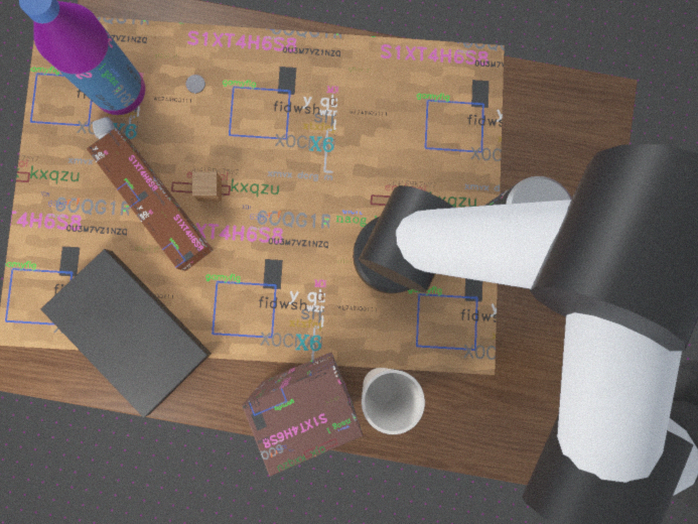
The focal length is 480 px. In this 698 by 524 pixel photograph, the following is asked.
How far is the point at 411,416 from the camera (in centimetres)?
51.3

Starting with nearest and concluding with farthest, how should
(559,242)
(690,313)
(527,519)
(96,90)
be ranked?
1. (690,313)
2. (559,242)
3. (96,90)
4. (527,519)

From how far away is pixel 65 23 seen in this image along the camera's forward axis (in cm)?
46.3

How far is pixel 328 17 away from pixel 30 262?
135.9 cm

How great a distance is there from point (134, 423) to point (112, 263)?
1.08m

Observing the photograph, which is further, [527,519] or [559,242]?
[527,519]

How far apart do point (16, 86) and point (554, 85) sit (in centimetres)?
166.0

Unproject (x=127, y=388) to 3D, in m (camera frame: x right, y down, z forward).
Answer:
(-0.261, 0.149, 0.560)

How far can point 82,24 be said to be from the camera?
0.48m

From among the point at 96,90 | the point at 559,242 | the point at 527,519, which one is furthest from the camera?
the point at 527,519

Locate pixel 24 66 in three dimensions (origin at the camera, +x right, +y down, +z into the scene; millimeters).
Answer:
(-1064, -642, 1553)

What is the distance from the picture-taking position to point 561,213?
27.2cm

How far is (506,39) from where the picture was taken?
1.65 meters

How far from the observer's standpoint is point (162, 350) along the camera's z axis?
567 mm

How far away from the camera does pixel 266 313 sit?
0.60 meters

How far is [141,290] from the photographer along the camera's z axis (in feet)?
1.88

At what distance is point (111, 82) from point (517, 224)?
48.5 centimetres

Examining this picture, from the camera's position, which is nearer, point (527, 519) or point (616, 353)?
point (616, 353)

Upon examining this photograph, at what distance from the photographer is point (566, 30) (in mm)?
1664

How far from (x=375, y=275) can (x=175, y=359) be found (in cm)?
25.7

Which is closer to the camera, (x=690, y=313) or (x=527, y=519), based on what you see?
(x=690, y=313)

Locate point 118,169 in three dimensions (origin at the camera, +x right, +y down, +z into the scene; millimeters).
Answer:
(-277, -110, 571)

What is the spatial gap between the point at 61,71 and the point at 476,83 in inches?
19.54
